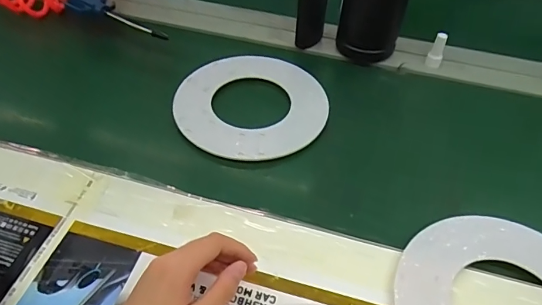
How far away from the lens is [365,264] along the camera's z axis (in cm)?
40.5

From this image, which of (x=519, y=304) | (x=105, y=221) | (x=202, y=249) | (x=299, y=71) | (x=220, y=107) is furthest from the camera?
(x=299, y=71)

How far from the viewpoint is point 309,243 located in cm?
42.5

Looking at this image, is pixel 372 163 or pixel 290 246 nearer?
pixel 290 246

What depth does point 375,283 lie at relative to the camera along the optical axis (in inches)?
15.37

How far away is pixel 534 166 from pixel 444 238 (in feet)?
0.839

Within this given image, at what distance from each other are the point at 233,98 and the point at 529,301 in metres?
0.387

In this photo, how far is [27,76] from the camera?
0.721 meters

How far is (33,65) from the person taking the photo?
725 mm

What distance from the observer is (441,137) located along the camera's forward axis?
567 millimetres

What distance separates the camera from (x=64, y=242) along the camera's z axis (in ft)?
1.352

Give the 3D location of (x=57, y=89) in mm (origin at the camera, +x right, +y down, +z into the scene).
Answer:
(-369, -109, 741)

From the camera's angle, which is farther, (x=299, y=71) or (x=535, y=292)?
(x=299, y=71)

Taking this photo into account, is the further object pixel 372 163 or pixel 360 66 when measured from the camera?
pixel 360 66

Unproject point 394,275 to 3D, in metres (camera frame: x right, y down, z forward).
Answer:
(0.112, 0.112, 0.389)

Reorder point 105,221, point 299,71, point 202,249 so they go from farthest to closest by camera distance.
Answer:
1. point 299,71
2. point 105,221
3. point 202,249

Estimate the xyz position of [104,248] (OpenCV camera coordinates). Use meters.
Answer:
(-0.158, 0.091, 0.405)

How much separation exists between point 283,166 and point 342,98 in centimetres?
14.1

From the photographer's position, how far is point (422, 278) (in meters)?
0.385

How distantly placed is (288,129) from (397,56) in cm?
22.7

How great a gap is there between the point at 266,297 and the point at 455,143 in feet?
1.127

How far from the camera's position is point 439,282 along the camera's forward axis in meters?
0.383

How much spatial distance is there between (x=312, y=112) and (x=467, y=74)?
0.831ft
